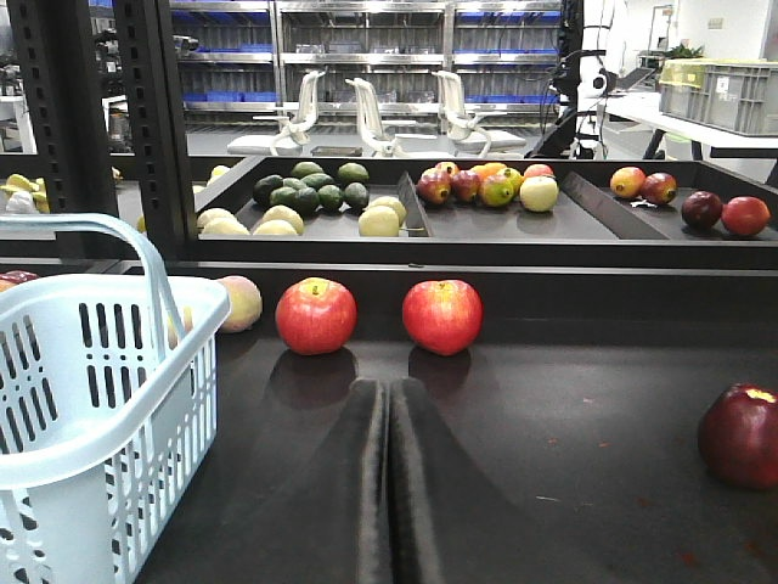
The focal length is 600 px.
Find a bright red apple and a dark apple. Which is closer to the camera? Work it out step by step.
Bright red apple: at (660, 187), depth: about 134.7 cm
Dark apple: at (738, 426), depth: about 49.0 cm
Depths: 49.0 < 134.7
Answer: dark apple
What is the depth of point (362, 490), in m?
0.077
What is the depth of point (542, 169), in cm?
145.5
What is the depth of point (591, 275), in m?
0.809
